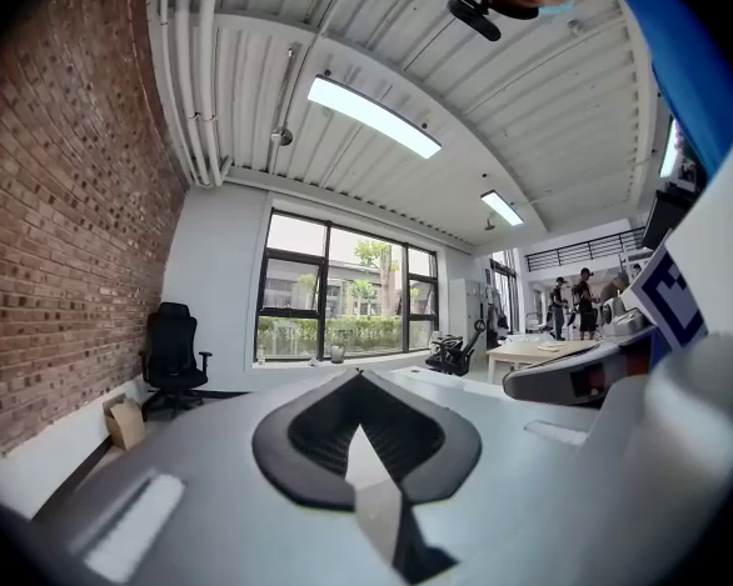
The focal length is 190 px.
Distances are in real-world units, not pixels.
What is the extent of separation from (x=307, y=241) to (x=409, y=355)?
262.9cm

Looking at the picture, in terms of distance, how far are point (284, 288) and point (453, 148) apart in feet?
9.009

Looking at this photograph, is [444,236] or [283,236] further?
[444,236]

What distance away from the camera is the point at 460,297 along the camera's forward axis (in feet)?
11.881

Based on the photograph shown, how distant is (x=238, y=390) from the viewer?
1829mm

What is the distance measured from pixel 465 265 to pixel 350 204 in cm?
333.6

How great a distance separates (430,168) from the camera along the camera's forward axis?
203.2 cm

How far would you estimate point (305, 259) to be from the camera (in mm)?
2659

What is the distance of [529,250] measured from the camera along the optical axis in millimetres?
5008

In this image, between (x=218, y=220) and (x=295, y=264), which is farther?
(x=295, y=264)

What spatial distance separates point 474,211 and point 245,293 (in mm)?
3807

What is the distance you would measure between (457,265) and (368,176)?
3.031 metres

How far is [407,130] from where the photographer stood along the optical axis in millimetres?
1197

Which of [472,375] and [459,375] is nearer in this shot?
[459,375]

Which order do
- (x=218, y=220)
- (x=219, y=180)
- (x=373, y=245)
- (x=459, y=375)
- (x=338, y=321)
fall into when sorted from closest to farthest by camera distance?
(x=219, y=180), (x=218, y=220), (x=459, y=375), (x=338, y=321), (x=373, y=245)

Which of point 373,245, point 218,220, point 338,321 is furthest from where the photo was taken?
point 373,245

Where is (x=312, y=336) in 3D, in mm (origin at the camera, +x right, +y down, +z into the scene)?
(-782, 643, 2649)

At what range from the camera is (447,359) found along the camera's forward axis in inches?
97.98

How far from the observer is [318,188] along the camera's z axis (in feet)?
8.035

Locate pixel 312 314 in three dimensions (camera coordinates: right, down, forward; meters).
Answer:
(-0.780, 0.312, 2.649)

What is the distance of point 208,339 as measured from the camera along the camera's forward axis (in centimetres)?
172.1

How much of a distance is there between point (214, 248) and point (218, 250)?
0.188ft

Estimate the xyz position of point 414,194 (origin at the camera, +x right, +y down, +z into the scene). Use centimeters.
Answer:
(75.1, -149.8, 262.5)
